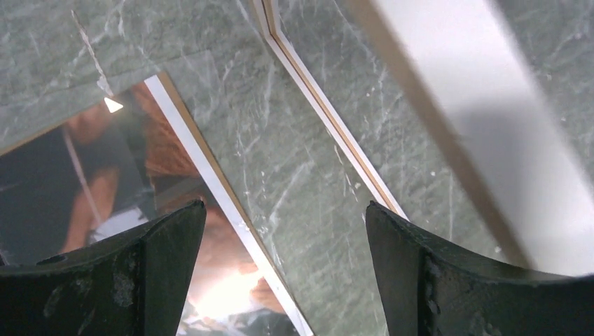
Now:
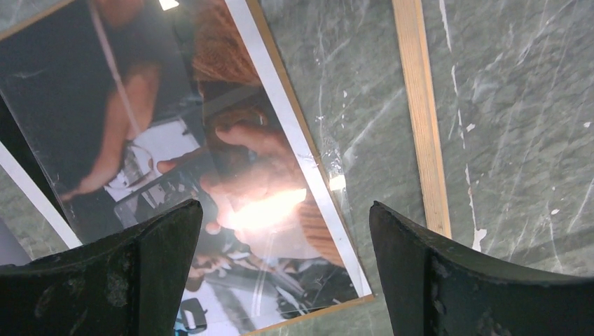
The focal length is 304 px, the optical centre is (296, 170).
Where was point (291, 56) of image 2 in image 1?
[219, 151]
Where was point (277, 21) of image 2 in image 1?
[207, 129]
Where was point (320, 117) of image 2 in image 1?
[246, 192]
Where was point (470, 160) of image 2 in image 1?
[363, 209]
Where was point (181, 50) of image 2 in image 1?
[135, 155]
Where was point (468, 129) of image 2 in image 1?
[356, 186]
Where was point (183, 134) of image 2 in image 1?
[139, 218]
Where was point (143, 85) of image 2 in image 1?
[105, 184]
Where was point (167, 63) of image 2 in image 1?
[124, 166]
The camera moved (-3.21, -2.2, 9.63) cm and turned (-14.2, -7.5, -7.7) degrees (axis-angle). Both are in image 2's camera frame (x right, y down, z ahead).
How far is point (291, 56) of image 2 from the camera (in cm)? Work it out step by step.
Match in image 1: (219, 151)
Lens distortion: small
Without the rotation = (219, 151) rotated by (14.2, 7.5, 7.7) degrees = (266, 66)
Disparity in x = 266 − 291 = -25 px
Pixels from centre = 266 − 296 = -30 px
Depth = (focal length × move right − pixels from centre × move ahead) ÷ disparity = (304 × (-3.21) − (-30) × 9.63) ÷ (-25) = (-975.84 − (-288.9)) ÷ (-25) = -686.94 ÷ (-25) = 27.5 cm
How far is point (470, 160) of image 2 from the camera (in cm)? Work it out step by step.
Match in image 1: (363, 209)
Lens distortion: small
Without the rotation = (363, 209) rotated by (14.2, 7.5, 7.7) degrees = (405, 145)
Disparity in x = 405 − 470 = -65 px
Pixels from centre = 405 − 296 = 109 px
Depth = (focal length × move right − pixels from centre × move ahead) ÷ disparity = (304 × (-3.21) − 109 × 9.63) ÷ (-65) = (-975.84 − 1049.67) ÷ (-65) = -2025.51 ÷ (-65) = 31.2 cm
